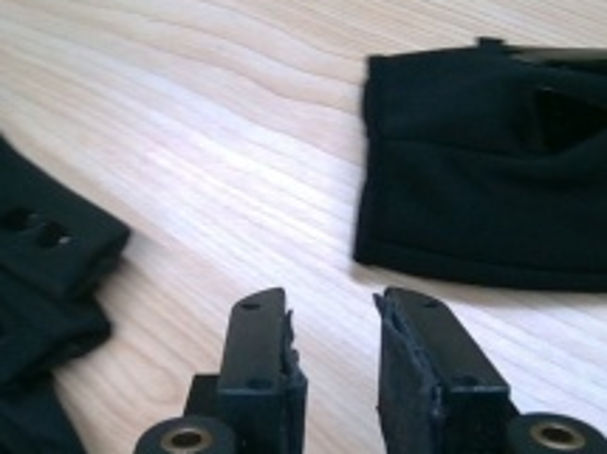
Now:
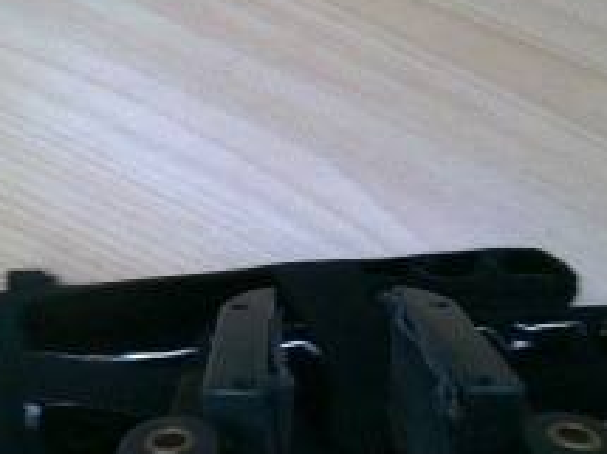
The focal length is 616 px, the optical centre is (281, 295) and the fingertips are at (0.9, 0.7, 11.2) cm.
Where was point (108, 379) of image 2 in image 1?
[593, 79]
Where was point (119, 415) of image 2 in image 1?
[598, 107]
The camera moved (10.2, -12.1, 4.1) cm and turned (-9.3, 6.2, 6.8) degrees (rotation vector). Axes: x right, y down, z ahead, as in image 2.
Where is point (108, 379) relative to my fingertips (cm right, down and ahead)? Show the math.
Match in image 1: (593, 79)
Lens distortion: small
With the camera's turn undone = (593, 79) rotated by (9.3, -6.2, -6.8) degrees = (500, -61)
Disparity in y = -61 - 379 = -440 px
Pixels from centre = -61 - 295 = -356 px
Depth = (focal length · move down - pixels from centre · move ahead) / disparity = (616 · (-12.1) - (-356) · 4.1) / (-440) = (-7453.6 - (-1459.6)) / (-440) = -5994 / (-440) = 13.6 cm
Right of the camera = (x - centre x) · depth / focal length = (108 - 281) · 13.6 / 616 = -3.8 cm
Down from the camera = (y - centre y) · depth / focal length = (379 - 295) · 13.6 / 616 = 1.9 cm
Offset = (right, down, depth) - fingertips = (-3.8, 1.9, 13.6) - (0.9, 0.7, 11.2) = (-4.7, 1.2, 2.4) cm
Would the fingertips close on that exact spot? no
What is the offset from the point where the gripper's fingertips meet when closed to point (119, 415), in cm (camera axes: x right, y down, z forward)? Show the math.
Match in image 1: (598, 107)
Lens distortion: small
With the camera's turn undone = (598, 107) rotated by (9.3, -6.2, -6.8) degrees = (506, -31)
Disparity in y = -31 - 415 = -446 px
Pixels from centre = -31 - 295 = -326 px
Depth = (focal length · move down - pixels from centre · move ahead) / disparity = (616 · (-12.1) - (-326) · 4.1) / (-446) = (-7453.6 - (-1336.6)) / (-446) = -6117 / (-446) = 13.7 cm
Right of the camera = (x - centre x) · depth / focal length = (119 - 281) · 13.7 / 616 = -3.6 cm
Down from the camera = (y - centre y) · depth / focal length = (415 - 295) · 13.7 / 616 = 2.7 cm
Offset = (right, down, depth) - fingertips = (-3.6, 2.7, 13.7) - (0.9, 0.7, 11.2) = (-4.5, 2.0, 2.5) cm
Would the fingertips close on that exact spot? no
